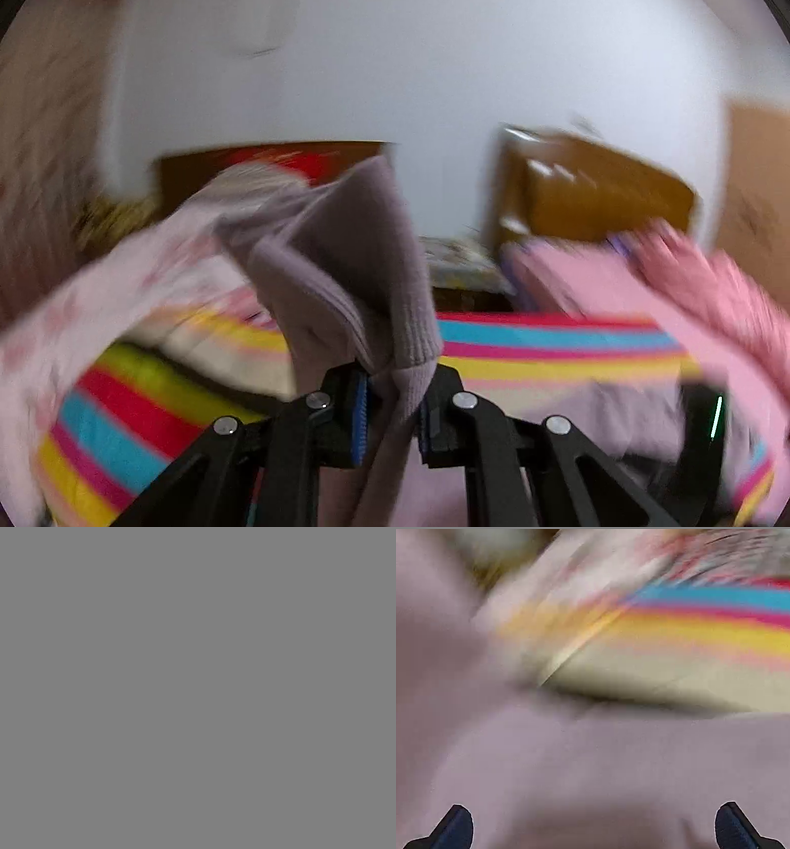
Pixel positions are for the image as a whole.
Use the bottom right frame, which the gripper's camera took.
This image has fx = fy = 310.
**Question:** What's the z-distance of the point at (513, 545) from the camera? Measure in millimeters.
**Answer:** roughly 2045 millimeters

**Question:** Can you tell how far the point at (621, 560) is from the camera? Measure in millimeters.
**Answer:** roughly 992 millimeters

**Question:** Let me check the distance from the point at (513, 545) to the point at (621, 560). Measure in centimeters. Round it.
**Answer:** roughly 138 centimeters

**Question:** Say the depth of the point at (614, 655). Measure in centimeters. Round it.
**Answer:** roughly 36 centimeters

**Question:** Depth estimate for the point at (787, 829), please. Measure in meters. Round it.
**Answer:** roughly 0.13 meters

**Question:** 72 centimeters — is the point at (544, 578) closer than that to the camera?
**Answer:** no

